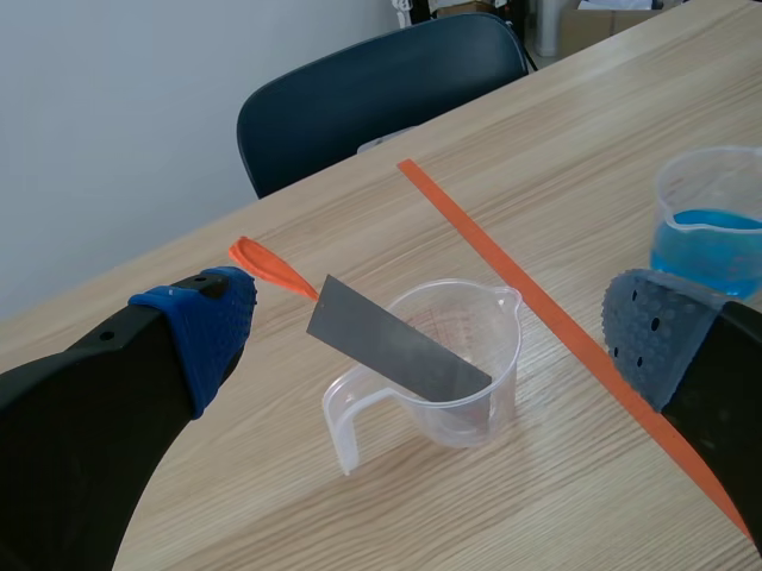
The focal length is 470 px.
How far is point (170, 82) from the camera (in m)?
1.042
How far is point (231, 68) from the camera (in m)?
1.179
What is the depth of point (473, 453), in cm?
32.1
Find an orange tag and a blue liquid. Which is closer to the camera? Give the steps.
Orange tag: at (253, 256), depth ≈ 27.2 cm
Blue liquid: at (716, 258), depth ≈ 30.9 cm
Comparison: 27.2 < 30.9
Closer: orange tag
